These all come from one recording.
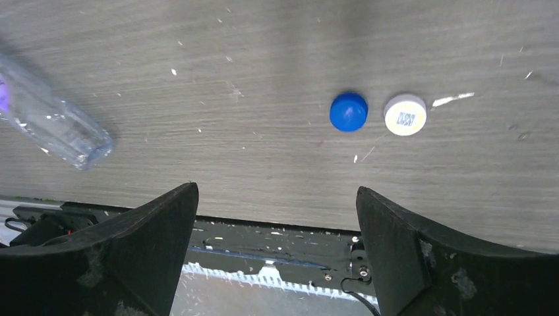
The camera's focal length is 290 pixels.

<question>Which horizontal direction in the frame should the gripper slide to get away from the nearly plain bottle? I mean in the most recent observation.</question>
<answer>right</answer>
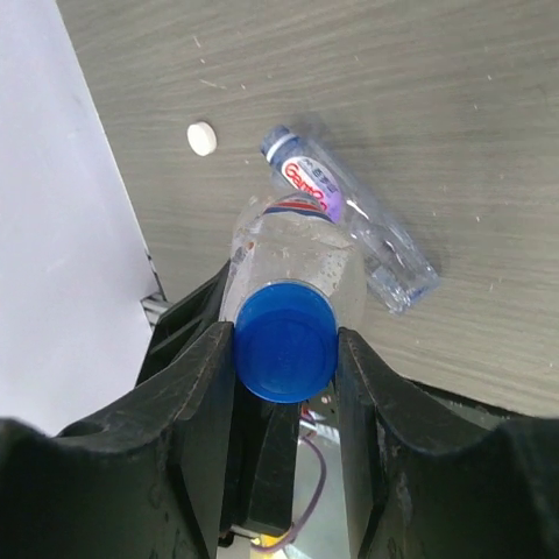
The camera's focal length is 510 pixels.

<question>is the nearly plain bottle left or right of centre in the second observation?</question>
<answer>right</answer>
